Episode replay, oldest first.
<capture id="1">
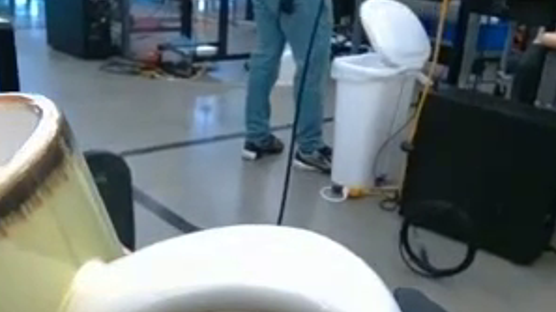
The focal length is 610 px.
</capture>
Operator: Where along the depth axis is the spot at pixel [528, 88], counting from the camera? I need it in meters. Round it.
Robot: ~2.7 meters
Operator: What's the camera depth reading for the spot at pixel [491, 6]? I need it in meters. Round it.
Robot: ~2.9 meters
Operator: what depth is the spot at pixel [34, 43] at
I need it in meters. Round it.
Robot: ~5.1 meters
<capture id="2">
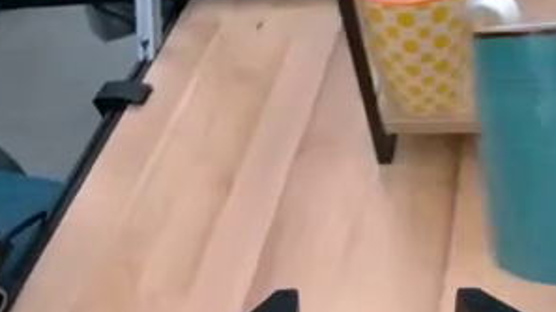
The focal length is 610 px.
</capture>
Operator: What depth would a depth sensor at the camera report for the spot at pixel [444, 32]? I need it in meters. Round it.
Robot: ~0.4 meters
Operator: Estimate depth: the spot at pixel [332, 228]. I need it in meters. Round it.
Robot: ~0.5 meters
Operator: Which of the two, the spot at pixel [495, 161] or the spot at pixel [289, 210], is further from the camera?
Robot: the spot at pixel [289, 210]
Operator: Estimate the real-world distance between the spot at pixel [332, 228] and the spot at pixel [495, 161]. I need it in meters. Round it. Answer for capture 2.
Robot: ~0.2 meters
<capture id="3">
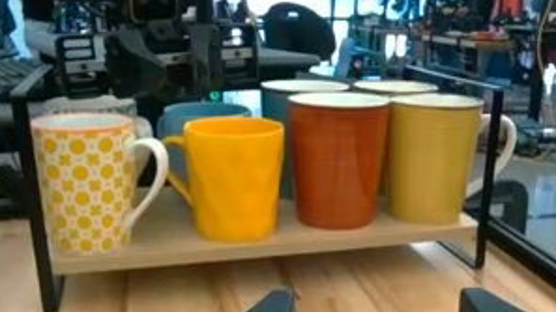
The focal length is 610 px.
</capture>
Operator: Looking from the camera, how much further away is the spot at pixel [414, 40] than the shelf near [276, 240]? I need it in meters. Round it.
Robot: ~4.6 meters
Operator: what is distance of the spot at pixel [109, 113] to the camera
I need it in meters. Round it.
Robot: ~0.6 meters
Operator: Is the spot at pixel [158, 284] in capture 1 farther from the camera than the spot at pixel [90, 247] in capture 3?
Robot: no
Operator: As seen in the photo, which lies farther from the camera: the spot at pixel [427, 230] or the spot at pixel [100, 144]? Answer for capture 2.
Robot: the spot at pixel [100, 144]
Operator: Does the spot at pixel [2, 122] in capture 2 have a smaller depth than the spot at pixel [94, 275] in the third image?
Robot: no
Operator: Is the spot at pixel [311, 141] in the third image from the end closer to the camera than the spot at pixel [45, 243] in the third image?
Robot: no
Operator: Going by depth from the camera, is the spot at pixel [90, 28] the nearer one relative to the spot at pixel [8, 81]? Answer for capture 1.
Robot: no
